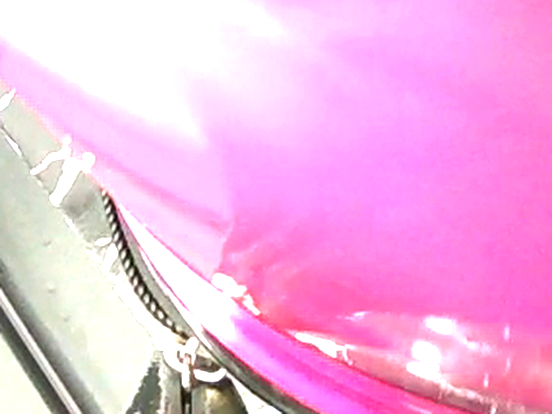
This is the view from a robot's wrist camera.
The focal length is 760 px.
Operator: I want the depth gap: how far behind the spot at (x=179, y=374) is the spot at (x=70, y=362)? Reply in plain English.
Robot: Approximately 14.1 cm.
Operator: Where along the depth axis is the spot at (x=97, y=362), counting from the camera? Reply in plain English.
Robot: Approximately 26.4 cm.
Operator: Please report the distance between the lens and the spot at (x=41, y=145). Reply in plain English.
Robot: It's roughly 28.1 cm from the lens.
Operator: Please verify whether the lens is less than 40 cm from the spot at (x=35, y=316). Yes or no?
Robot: yes
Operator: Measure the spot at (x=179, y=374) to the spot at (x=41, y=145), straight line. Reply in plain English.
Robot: It comes to 17.7 cm.
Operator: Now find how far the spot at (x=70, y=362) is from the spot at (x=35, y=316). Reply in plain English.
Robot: 2.5 cm
